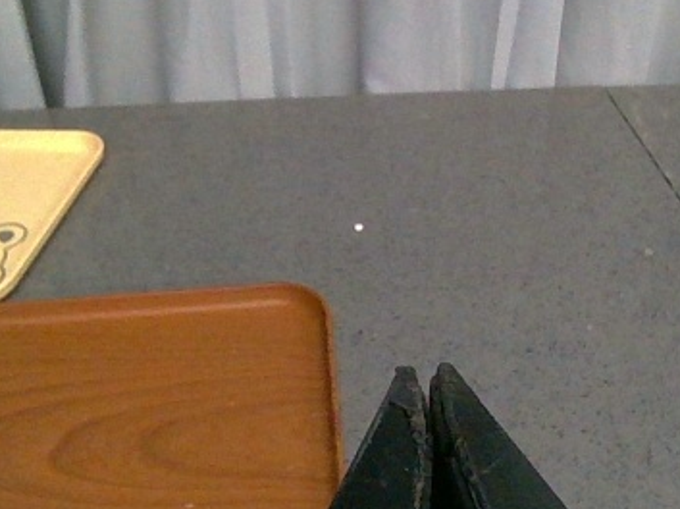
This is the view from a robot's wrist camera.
Prompt: Determine the distance from pixel <58, 409> to pixel <592, 95>. I need it in cm. Just the number.
Response: 53.3

Prompt: Determine whether pixel <27, 187> is positioned at a distance of less than 28 cm from the camera. True or false?
Response: false

Prompt: Depth comparison between pixel <405, 455> and pixel <216, 27>: which is farther?
Response: pixel <216, 27>

Prompt: Out of pixel <58, 409> and pixel <588, 93>, which one is the farther away?
Response: pixel <588, 93>

Prompt: please estimate depth for pixel <592, 95>
I need it in cm. Just the number.
Response: 70.3

Prompt: Depth estimate for pixel <160, 64>, please. I need it in cm. Just the number.
Response: 71.1

